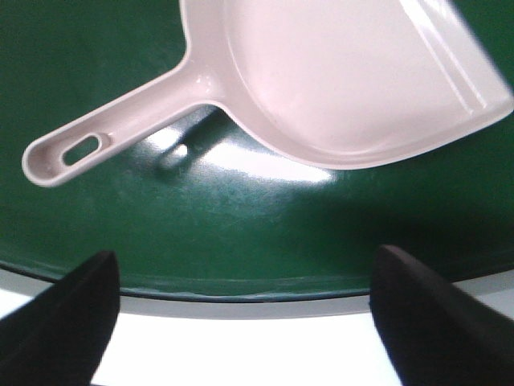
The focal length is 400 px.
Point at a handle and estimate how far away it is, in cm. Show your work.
Location: (147, 108)
Edge pixels: (25, 174), (201, 81)
Span in pixels = sqrt((201 - 25)**2 + (174 - 81)**2) = 199 px
Physical span ~ 12.4 cm
Depth = focal length * physical span / span in pixels = 400 * 12.4 / 199 = 24.9 cm
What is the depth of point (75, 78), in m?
0.356
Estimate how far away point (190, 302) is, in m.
0.318
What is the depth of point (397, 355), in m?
0.098
